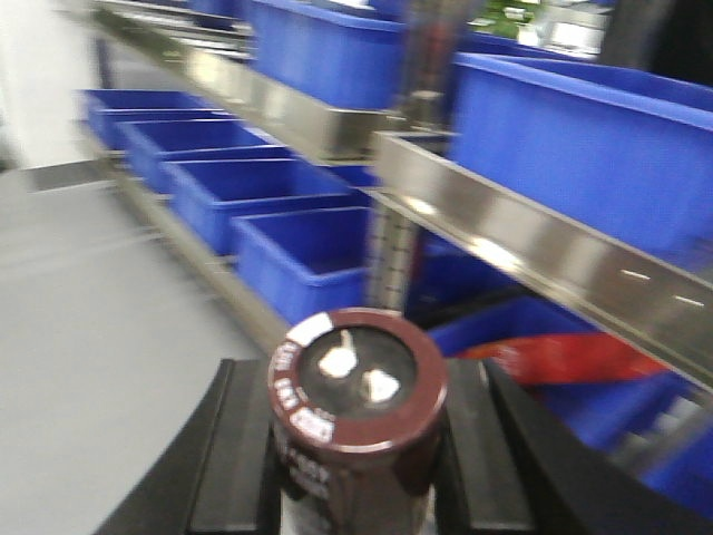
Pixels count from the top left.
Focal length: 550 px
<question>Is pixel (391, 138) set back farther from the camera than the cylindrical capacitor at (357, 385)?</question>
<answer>yes</answer>
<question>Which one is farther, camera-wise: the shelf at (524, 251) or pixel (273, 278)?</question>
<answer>pixel (273, 278)</answer>
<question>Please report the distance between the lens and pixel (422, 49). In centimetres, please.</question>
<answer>about 88.9 centimetres</answer>
